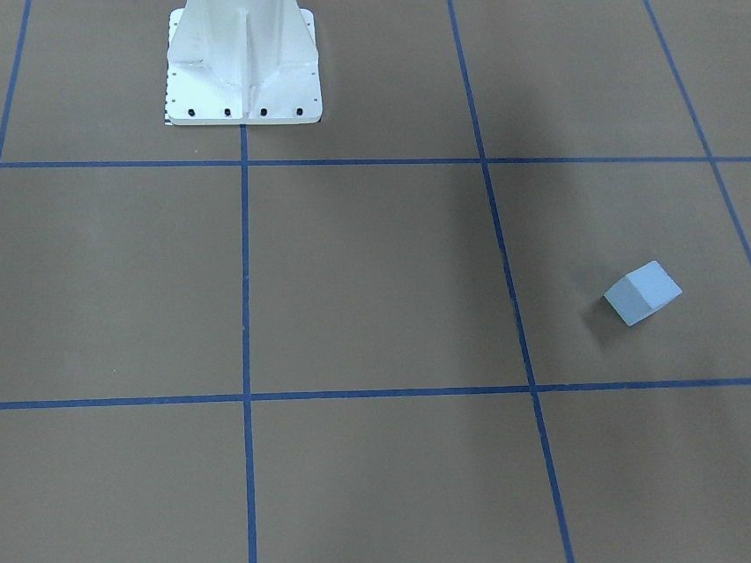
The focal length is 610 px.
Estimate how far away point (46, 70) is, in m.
1.06
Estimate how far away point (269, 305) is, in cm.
88.9
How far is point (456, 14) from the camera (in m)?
1.16
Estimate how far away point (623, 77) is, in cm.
112.0
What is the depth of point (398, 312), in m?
0.89
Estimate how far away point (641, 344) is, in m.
0.89
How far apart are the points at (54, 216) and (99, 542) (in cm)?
48.6
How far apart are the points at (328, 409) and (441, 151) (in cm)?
49.3
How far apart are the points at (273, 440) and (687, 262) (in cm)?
71.4
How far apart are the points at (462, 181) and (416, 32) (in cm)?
33.8
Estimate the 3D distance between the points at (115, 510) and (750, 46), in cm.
140.8
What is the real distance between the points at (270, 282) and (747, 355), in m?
0.71
